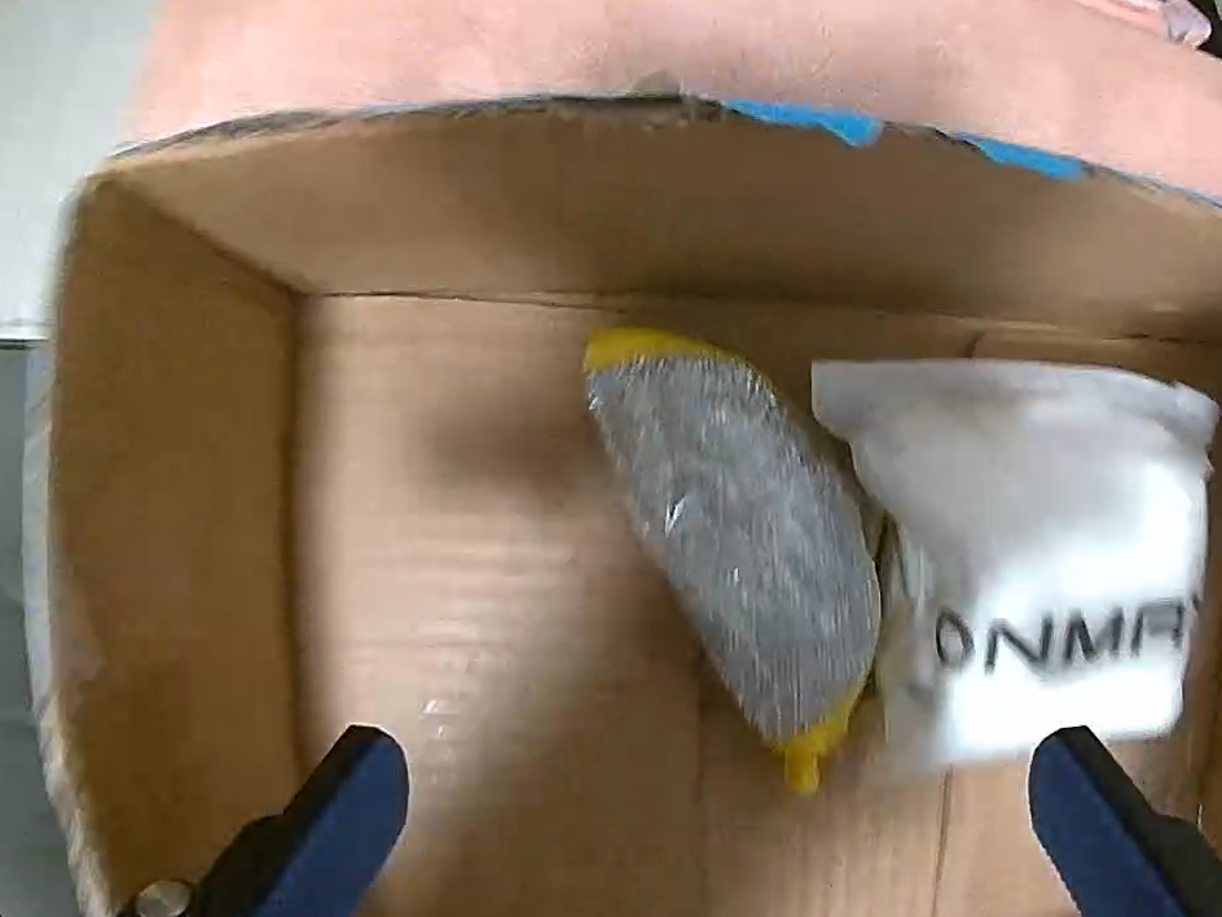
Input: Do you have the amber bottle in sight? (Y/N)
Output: N.
Input: Point to an open cardboard box, then give the depth in inches. Write "n/a" for anything that's not in the picture.
Output: (189, 530), 5.7 in
